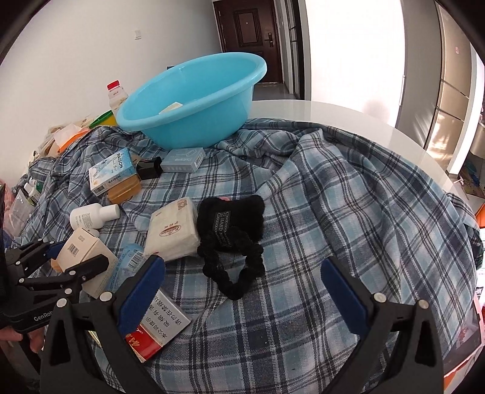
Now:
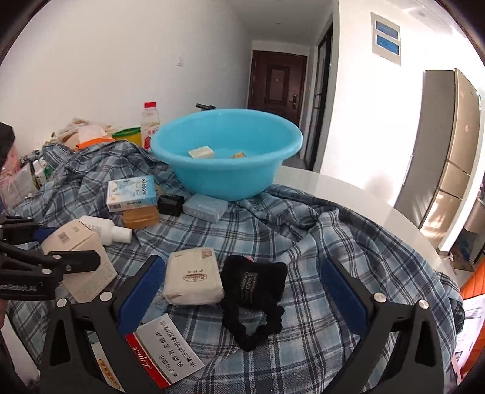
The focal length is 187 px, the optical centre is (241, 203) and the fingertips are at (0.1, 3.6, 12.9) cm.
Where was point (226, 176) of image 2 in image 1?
[193, 121]
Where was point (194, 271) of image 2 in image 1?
[170, 225]
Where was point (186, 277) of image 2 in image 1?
[162, 233]
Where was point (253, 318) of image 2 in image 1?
[234, 262]
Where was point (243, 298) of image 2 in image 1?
[221, 242]
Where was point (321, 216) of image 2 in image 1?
[301, 139]
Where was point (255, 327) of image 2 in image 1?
[239, 272]
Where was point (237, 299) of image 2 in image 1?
[214, 245]
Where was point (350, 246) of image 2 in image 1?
[340, 166]
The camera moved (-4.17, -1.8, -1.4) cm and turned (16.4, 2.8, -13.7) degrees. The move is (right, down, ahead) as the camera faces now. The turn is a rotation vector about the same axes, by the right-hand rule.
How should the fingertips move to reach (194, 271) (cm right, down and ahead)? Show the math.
Same point in image 1: (170, 225)
Lens distortion: small
Without the rotation = (170, 225) rotated by (-16.4, -2.8, 13.7) degrees = (144, 262)
Disparity in x = 144 − 194 = -50 px
Pixels from centre = 144 − 241 = -97 px
Depth = (focal length × move right − pixels from centre × move ahead) ÷ disparity = (187 × (-4.17) − (-97) × (-1.4)) ÷ (-50) = (-779.79 − 135.8) ÷ (-50) = -915.59 ÷ (-50) = 18.3 cm
Right of the camera ≈ -5.0 cm
Down from the camera ≈ 7.2 cm
Offset = (right, down, depth) − fingertips = (-5.0, 7.2, 18.3) − (0.1, 3.6, 12.9) = (-5.1, 3.6, 5.4) cm
Between the fingers? no
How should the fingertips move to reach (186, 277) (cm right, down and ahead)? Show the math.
Same point in image 1: (162, 233)
Lens distortion: small
Without the rotation = (162, 233) rotated by (-16.4, -2.8, 13.7) degrees = (132, 269)
Disparity in x = 132 − 186 = -54 px
Pixels from centre = 132 − 241 = -109 px
Depth = (focal length × move right − pixels from centre × move ahead) ÷ disparity = (187 × (-4.17) − (-109) × (-1.4)) ÷ (-54) = (-779.79 − 152.6) ÷ (-54) = -932.39 ÷ (-54) = 17.3 cm
Right of the camera ≈ -5.6 cm
Down from the camera ≈ 7.5 cm
Offset = (right, down, depth) − fingertips = (-5.6, 7.5, 17.3) − (0.1, 3.6, 12.9) = (-5.7, 3.9, 4.4) cm
Between the fingers? no
